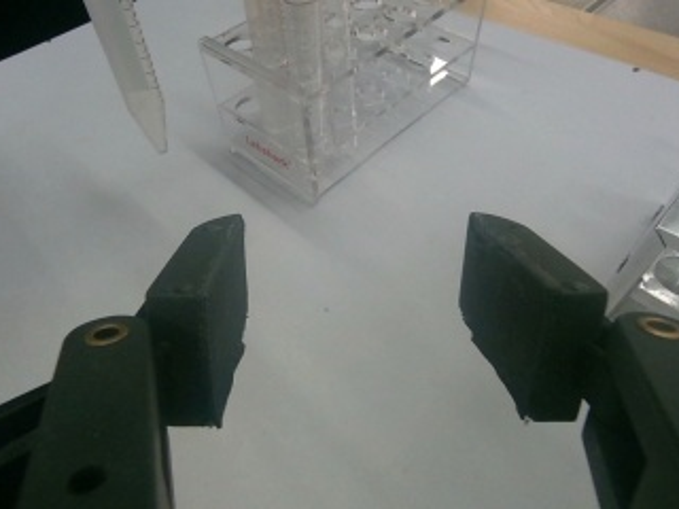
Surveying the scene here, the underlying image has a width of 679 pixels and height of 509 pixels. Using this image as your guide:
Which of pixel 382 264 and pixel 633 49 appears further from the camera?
pixel 633 49

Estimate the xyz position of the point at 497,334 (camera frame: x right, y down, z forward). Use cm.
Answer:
(3.0, 1.5, 8.9)

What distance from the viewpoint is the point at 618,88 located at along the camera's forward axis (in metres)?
0.316

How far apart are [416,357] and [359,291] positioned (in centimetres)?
4.3

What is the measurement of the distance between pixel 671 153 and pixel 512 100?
3.84 inches

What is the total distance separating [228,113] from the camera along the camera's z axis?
26.7 cm

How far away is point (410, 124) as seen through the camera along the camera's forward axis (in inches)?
11.72

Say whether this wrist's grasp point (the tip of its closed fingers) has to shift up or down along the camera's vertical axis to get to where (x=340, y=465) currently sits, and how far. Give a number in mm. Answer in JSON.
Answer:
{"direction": "down", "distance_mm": 74}

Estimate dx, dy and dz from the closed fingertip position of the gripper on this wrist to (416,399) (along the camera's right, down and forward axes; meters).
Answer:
(0.028, 0.052, 0.082)

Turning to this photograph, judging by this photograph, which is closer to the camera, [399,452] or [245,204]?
[399,452]

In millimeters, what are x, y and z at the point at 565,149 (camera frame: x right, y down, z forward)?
(136, -64, 283)

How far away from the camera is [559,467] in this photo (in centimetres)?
17.7

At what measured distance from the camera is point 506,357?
0.087m

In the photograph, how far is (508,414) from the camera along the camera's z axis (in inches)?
7.47

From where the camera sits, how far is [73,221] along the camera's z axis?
0.262m

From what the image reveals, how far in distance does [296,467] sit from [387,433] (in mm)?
39

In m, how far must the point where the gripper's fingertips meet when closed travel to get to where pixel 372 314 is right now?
0.109

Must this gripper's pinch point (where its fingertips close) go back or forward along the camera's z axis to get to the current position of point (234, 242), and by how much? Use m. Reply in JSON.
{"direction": "back", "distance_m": 0.018}

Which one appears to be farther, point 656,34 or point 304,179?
point 656,34

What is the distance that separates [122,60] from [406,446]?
18.8cm

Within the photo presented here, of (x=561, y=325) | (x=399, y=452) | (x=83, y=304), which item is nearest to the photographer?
(x=561, y=325)

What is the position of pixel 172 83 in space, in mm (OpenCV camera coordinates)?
(-126, -129, 343)

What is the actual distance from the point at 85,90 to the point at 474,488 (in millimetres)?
366

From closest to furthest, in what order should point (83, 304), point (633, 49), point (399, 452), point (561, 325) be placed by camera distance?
point (561, 325)
point (399, 452)
point (83, 304)
point (633, 49)

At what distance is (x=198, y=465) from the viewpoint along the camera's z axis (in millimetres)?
180

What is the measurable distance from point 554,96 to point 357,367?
0.772ft

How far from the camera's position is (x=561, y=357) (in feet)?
0.251
